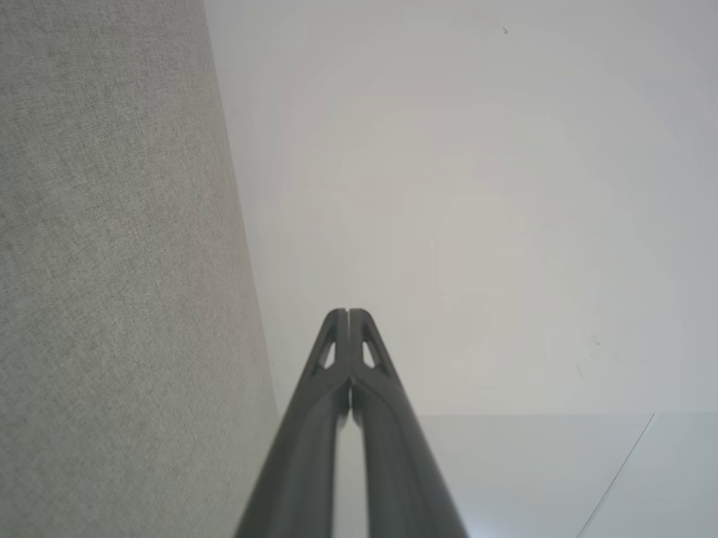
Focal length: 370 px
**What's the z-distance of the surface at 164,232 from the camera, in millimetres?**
243

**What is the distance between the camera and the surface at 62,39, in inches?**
6.1

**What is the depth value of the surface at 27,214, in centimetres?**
14.4

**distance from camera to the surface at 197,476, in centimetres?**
28.8

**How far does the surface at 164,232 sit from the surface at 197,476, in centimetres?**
19.4

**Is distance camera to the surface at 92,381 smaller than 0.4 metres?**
Yes.

